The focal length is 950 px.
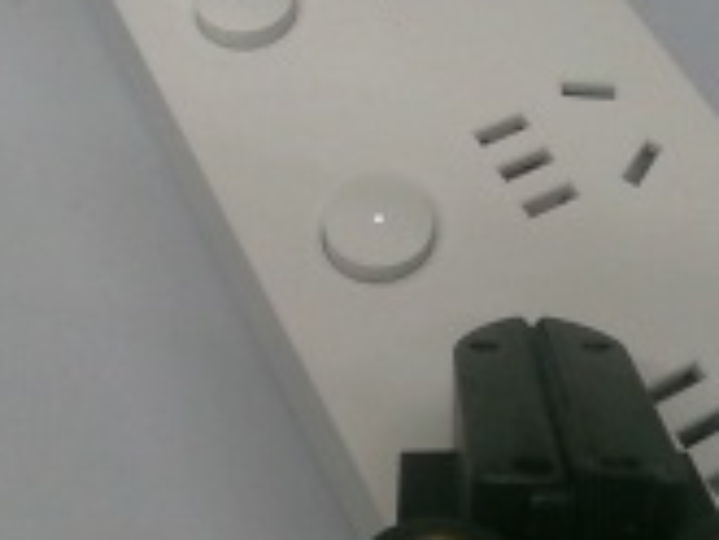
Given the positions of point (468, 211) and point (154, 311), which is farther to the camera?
point (154, 311)

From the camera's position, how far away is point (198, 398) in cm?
14.6

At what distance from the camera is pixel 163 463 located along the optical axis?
14.1 centimetres

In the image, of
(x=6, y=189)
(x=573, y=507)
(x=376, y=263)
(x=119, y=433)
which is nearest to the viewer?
(x=573, y=507)

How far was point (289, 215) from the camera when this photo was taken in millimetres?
125

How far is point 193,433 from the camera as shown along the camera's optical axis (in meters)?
0.14

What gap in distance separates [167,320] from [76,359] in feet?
0.05

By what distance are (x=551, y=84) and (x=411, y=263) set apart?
0.115 ft

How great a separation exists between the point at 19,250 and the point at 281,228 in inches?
2.27

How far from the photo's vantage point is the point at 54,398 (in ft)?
0.48

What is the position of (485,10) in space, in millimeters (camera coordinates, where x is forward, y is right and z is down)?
(140, 19, -38)

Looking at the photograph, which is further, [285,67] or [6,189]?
[6,189]

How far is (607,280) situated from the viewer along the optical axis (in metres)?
0.12

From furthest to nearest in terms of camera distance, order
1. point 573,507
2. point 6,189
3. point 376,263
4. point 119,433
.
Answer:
1. point 6,189
2. point 119,433
3. point 376,263
4. point 573,507

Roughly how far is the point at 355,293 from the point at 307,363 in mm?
11

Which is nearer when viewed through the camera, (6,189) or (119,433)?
(119,433)

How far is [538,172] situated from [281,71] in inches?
1.52

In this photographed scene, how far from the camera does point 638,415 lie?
7.8 cm

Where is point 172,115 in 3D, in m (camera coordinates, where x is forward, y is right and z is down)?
(0.134, -0.025, -0.021)

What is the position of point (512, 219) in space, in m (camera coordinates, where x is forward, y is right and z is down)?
(0.124, 0.020, -0.006)

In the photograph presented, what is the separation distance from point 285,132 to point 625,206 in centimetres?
4.7

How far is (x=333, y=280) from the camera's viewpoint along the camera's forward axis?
0.394 feet

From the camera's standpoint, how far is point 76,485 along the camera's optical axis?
0.459 feet
